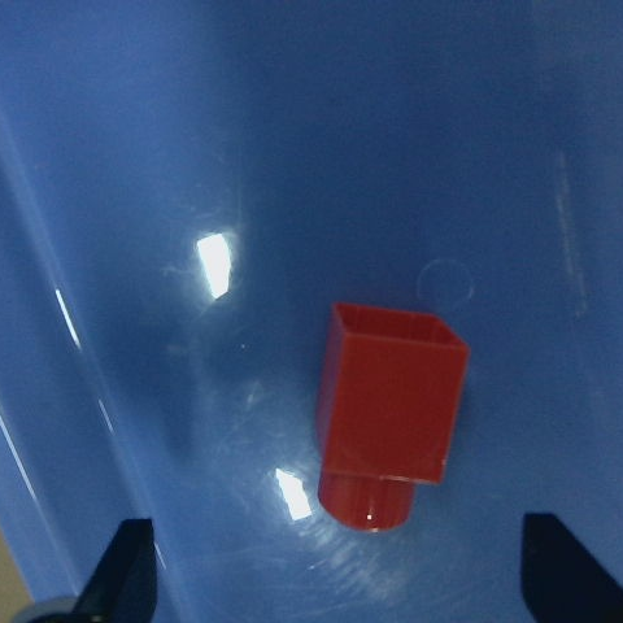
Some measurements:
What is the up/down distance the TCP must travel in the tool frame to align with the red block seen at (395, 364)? Should be 47 mm up.
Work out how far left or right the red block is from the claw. About 14 mm right, I think.
